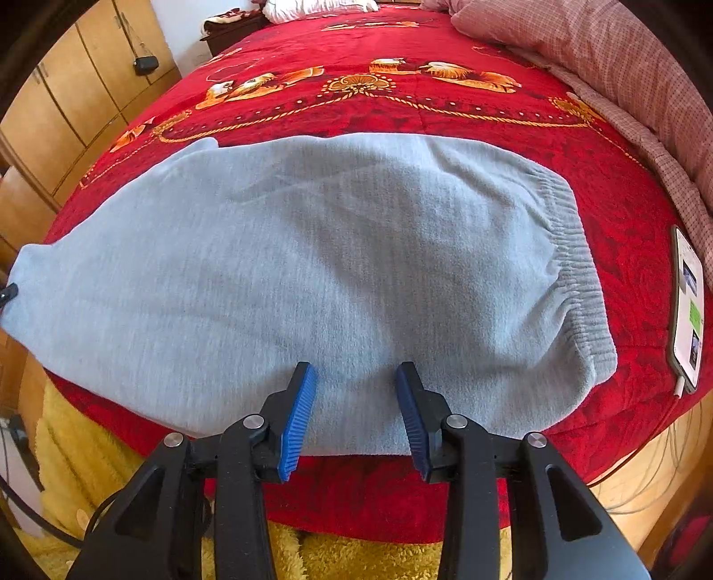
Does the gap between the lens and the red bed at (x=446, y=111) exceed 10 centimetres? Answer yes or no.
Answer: Yes.
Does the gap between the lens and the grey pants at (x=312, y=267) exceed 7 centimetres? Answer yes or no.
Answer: Yes.
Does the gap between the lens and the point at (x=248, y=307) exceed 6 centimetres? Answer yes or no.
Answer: Yes.
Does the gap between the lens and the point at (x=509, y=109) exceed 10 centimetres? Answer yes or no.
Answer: Yes.
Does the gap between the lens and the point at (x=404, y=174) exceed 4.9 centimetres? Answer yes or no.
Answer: Yes.
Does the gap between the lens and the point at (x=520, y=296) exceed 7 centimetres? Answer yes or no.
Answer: Yes.
